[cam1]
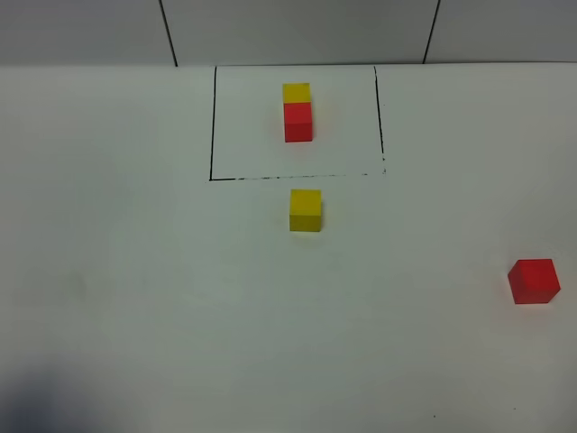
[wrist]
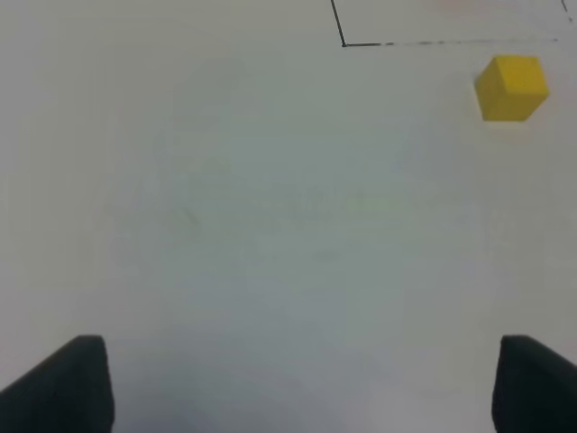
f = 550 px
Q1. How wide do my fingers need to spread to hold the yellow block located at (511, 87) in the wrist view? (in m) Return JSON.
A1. {"value_m": 0.060}

